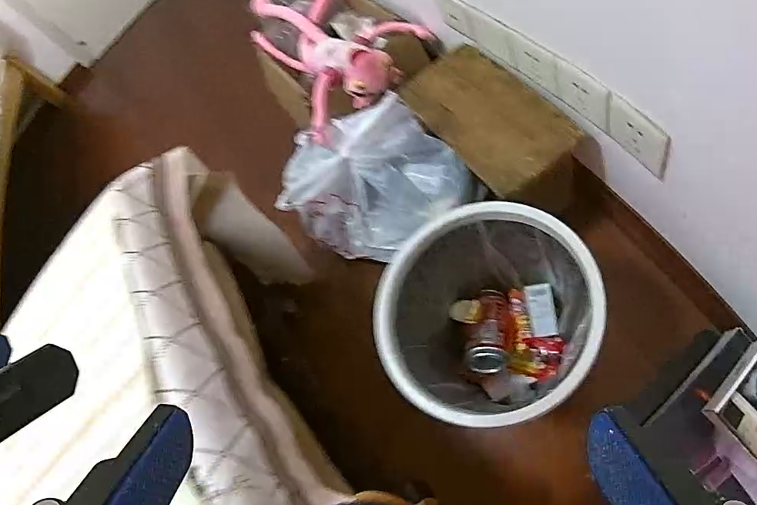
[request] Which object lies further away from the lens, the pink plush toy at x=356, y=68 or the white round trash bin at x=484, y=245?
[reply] pink plush toy
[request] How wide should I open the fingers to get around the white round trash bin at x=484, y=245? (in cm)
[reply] 25.2
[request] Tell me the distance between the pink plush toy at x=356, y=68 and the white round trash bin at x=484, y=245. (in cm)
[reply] 38.3
